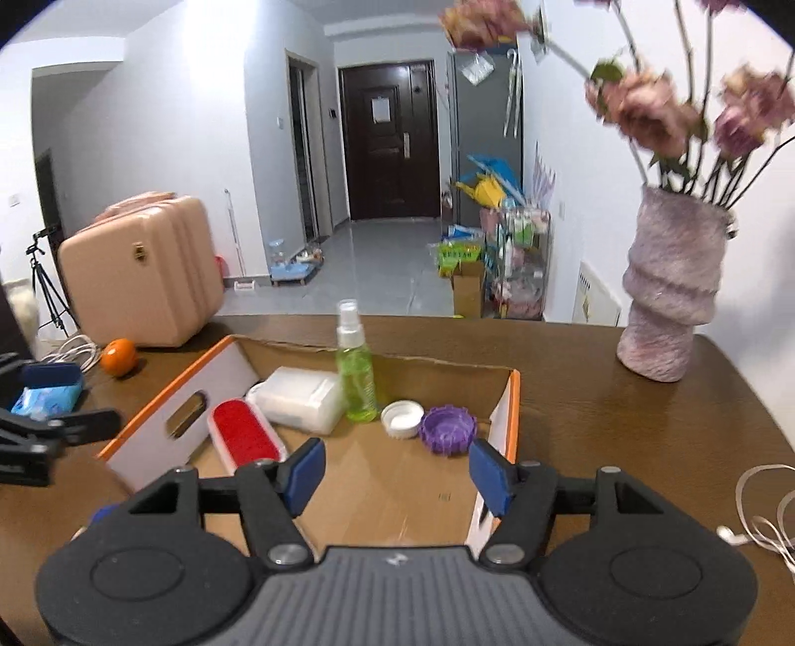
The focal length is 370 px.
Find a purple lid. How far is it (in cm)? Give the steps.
Position in the image: (447, 430)
Edges: (418, 425), (476, 435)
Apparent span = √((476 - 418)² + (435 - 425)²) = 59 px
Actual span ≈ 5.4 cm
Distance = focal length × actual span / apparent span = 370 × 5.4 / 59 = 33.9 cm
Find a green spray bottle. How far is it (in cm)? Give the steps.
Position in the image: (356, 367)
Edges: (336, 364), (371, 359)
Apparent span = √((371 - 336)² + (364 - 359)²) = 35 px
Actual span ≈ 3.3 cm
Distance = focal length × actual span / apparent span = 370 × 3.3 / 35 = 34.9 cm
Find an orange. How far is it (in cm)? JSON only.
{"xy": [119, 357], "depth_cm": 45.8}
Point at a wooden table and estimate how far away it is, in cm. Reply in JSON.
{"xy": [620, 423], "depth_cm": 34.8}
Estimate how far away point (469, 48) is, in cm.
22.1
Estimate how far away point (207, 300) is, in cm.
55.4
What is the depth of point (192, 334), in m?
0.53
